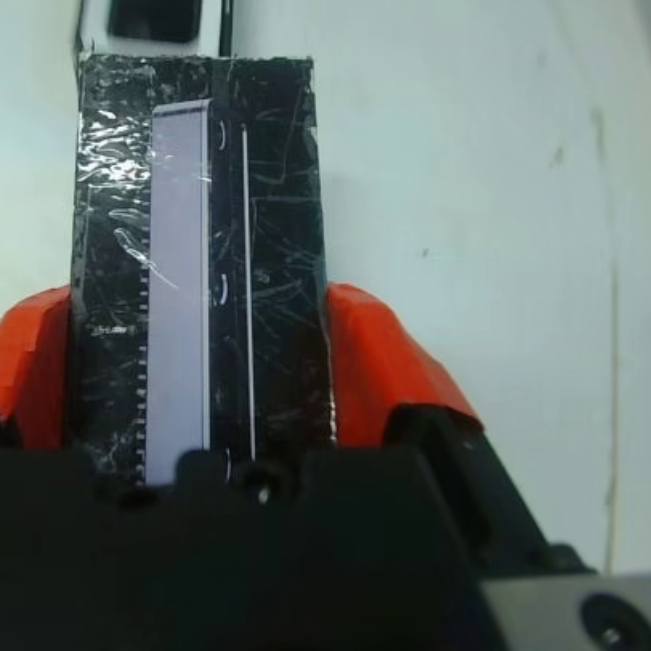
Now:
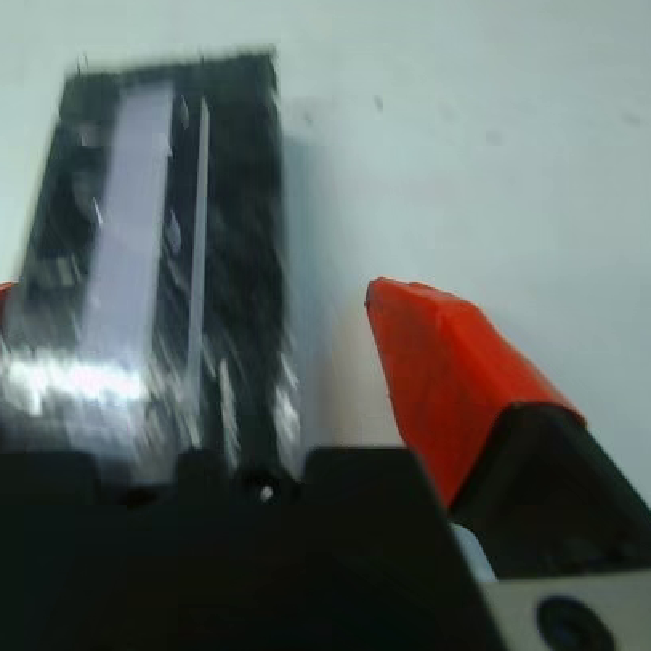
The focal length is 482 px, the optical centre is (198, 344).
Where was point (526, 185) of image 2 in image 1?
[372, 14]
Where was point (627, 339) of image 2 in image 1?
[412, 95]
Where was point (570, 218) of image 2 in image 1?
[392, 35]
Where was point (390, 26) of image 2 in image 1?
out of view
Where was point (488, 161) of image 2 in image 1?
out of view
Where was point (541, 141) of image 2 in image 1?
out of view
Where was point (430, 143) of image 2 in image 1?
out of view
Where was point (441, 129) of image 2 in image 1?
out of view
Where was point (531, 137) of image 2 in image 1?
out of view
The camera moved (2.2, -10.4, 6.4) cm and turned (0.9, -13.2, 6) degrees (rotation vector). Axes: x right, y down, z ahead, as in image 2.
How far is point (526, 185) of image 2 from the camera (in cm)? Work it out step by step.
Match in image 1: (372, 14)
Lens distortion: small
With the camera's turn undone = (372, 14) rotated by (-0.9, 13.2, -6) degrees = (467, -35)
Parallax in y = -35 − 185 = -220 px
Pixels from centre = -35 − 344 = -379 px
Depth = (focal length × move down − pixels from centre × move ahead) / parallax = (482 × (-10.4) − (-379) × 6.4) / (-220) = (-5012.8 − (-2425.6)) / (-220) = -2587.2 / (-220) = 11.8 cm
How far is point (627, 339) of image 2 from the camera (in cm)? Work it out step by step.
Match in image 1: (412, 95)
Lens distortion: small
With the camera's turn undone = (412, 95) rotated by (-0.9, 13.2, -6) degrees = (527, 41)
Parallax in y = 41 − 339 = -298 px
Pixels from centre = 41 − 344 = -303 px
Depth = (focal length × move down − pixels from centre × move ahead) / parallax = (482 × (-10.4) − (-303) × 6.4) / (-298) = (-5012.8 − (-1939.2)) / (-298) = -3073.6 / (-298) = 10.3 cm
